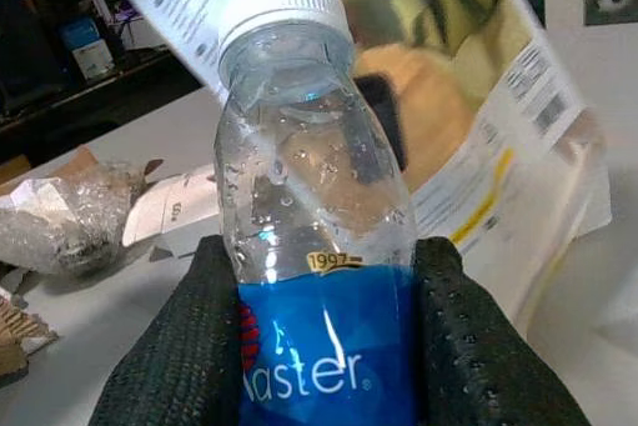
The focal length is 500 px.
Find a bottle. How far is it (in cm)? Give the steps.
Location: (320, 229)
Opposite edges: (230, 253), (412, 245)
Size in the image = √((412 − 230)² + (253 − 245)²) = 182 px
Real size ≈ 3.1 cm
Distance from the camera = focal length × real size ÷ size in the image = 500 × 3.1 ÷ 182 = 8.5 cm
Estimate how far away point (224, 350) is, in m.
0.068
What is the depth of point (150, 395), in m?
0.060
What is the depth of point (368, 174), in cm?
8.8
